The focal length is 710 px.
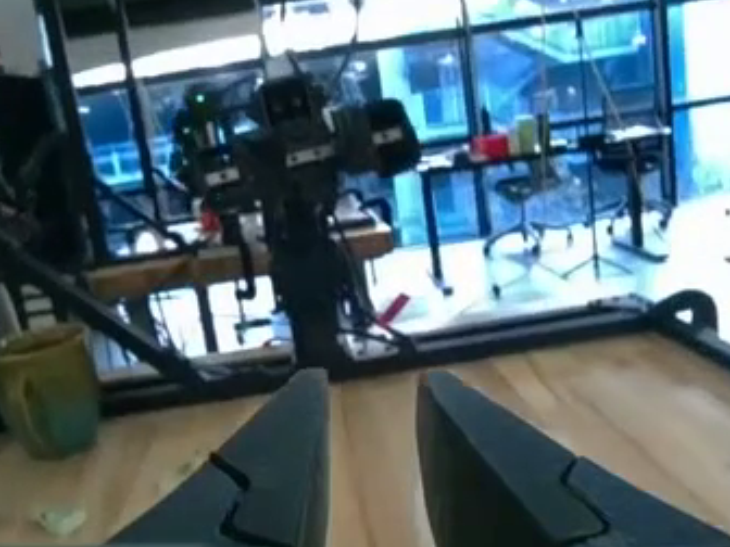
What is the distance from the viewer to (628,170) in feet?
15.25

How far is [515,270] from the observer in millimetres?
4397

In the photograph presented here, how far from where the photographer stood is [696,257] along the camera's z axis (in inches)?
165.28

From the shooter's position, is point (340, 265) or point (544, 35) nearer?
point (340, 265)

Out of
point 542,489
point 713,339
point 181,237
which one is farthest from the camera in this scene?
point 181,237

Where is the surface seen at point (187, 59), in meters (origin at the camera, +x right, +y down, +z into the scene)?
(-1.149, -1.381, 4.526)

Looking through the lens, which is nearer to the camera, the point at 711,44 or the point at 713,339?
the point at 713,339

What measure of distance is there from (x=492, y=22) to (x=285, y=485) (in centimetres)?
492.2

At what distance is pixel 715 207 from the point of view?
16.119 feet

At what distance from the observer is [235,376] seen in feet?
2.48

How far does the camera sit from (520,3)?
4.63 meters

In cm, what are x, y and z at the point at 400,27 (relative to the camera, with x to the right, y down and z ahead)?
(22.1, -158.4, 460.0)

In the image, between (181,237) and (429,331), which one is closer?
(429,331)

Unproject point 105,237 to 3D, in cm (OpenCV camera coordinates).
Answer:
(-83.7, -11.5, 223.0)

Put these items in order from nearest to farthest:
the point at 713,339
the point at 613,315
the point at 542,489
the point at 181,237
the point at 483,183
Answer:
the point at 542,489
the point at 713,339
the point at 613,315
the point at 181,237
the point at 483,183

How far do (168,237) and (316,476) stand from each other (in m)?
1.98

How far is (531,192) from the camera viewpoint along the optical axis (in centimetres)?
466.9

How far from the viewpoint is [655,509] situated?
0.07 meters

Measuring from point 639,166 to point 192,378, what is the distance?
4476 mm

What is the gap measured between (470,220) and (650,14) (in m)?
1.76

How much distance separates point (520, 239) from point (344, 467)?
14.120ft

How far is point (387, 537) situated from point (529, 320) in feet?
1.38

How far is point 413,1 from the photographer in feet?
15.02
